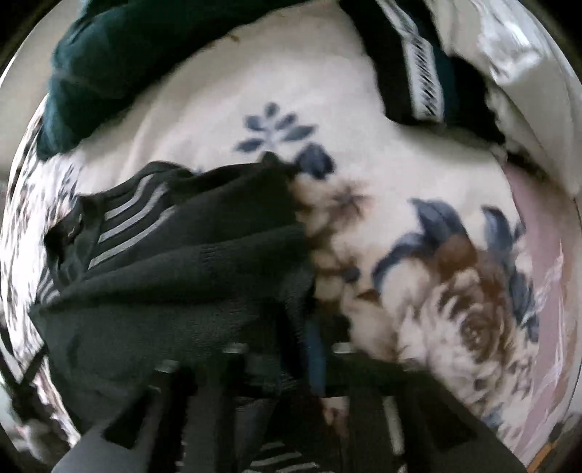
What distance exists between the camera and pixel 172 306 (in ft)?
0.44

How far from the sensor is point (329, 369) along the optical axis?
0.221 ft

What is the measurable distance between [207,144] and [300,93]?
102 millimetres

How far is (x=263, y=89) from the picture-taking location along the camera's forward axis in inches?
7.33

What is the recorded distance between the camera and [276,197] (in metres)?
0.16

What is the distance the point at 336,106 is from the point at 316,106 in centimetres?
1.8

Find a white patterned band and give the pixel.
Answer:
(418, 65)

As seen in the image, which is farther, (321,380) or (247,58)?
(247,58)

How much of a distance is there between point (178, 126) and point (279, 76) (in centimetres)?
12.6

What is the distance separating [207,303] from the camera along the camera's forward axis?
13.3cm

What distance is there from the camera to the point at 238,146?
0.19 metres

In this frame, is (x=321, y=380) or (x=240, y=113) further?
(x=240, y=113)

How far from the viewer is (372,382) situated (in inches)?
2.37

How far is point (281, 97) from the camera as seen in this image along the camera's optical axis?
179 mm

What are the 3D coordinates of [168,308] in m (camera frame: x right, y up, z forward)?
(-0.081, -0.042, 0.133)

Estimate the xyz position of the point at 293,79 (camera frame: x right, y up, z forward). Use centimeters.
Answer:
(0.5, 16.7, 17.8)

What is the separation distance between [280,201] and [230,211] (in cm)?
3.6

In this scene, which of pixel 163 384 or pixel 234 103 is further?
pixel 234 103
